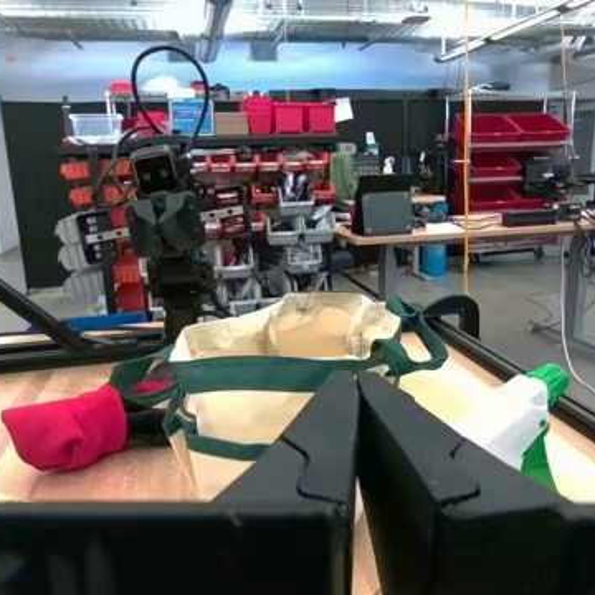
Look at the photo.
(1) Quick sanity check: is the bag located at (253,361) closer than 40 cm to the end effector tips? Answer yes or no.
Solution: yes
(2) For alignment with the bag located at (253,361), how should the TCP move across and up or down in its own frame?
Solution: 3.5 cm left, 8.4 cm down
